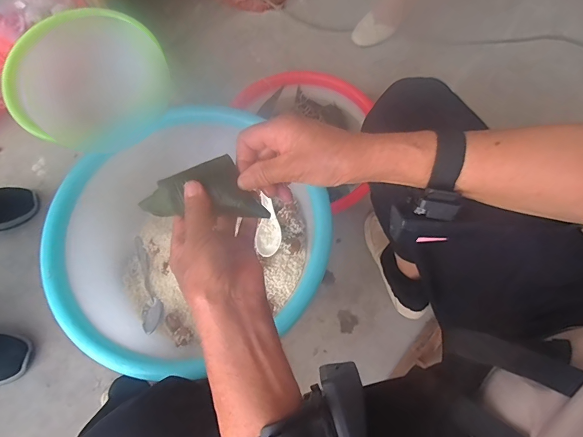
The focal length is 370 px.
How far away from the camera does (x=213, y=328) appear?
0.868 ft

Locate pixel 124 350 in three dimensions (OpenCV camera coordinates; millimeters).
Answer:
(-198, 156, 433)

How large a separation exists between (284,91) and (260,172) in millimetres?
630

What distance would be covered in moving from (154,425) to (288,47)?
1029mm

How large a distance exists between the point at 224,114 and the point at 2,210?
2.261ft

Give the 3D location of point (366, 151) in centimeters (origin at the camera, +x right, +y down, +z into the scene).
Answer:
(6.0, -5.4, 29.5)

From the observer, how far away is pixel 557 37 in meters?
1.11

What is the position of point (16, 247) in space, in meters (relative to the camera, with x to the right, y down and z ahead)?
(-0.649, 0.070, 0.865)

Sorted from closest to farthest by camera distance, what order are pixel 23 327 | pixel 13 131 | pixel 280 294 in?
pixel 280 294, pixel 23 327, pixel 13 131

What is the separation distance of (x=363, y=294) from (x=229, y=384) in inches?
22.90

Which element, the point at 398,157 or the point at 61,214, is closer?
the point at 398,157

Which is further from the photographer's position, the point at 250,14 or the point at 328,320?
the point at 250,14

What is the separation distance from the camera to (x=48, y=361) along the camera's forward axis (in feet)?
2.51

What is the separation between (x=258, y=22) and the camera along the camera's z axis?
113.0 centimetres

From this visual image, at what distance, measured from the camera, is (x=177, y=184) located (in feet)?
1.05

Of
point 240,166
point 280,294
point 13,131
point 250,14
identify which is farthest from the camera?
point 250,14

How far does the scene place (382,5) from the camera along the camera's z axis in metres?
1.05

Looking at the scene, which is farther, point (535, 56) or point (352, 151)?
point (535, 56)

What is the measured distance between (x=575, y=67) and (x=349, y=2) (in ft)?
2.26

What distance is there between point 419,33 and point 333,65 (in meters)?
0.26

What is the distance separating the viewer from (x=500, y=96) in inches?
40.97

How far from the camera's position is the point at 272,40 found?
42.93 inches

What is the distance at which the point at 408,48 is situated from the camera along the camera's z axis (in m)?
1.07
